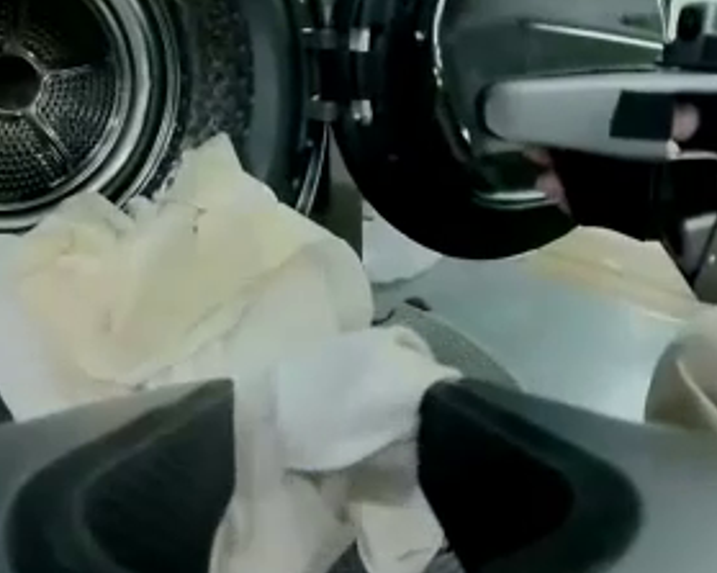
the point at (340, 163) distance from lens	41.4 cm
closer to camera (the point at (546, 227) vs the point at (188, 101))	The point at (546, 227)
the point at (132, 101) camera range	58.1 cm
